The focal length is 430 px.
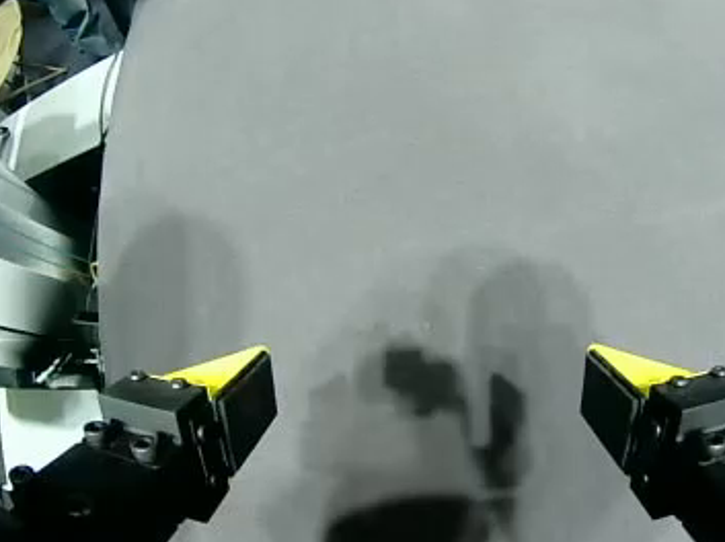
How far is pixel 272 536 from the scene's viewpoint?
251 mm

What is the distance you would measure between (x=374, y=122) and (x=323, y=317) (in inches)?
5.43

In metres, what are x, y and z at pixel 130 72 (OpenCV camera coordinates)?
(-0.243, -0.185, 0.363)

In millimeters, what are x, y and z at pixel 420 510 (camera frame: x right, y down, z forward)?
(29, 148, 237)

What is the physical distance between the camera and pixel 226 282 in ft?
0.958

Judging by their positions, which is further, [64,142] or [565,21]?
[64,142]

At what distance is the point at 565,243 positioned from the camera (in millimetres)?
249

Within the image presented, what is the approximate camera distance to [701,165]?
0.765ft

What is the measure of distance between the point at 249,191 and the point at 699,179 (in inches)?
12.70

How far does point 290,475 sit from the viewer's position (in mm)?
258

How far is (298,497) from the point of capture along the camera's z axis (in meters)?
0.253

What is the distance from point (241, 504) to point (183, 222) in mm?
205

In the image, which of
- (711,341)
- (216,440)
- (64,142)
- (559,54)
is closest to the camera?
(216,440)

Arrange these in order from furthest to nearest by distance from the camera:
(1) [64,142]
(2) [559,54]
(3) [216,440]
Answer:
1. (1) [64,142]
2. (2) [559,54]
3. (3) [216,440]

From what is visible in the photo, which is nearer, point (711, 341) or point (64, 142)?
point (711, 341)

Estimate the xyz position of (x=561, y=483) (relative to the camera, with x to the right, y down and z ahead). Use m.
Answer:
(0.112, 0.134, 0.221)

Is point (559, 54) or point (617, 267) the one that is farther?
point (559, 54)

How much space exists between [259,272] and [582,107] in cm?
25.1

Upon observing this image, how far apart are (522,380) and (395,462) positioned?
0.091 meters

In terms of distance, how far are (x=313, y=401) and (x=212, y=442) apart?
7.11 inches

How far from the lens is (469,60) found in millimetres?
287

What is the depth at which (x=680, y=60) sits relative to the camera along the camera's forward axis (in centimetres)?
24.9

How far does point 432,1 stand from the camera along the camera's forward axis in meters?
0.305
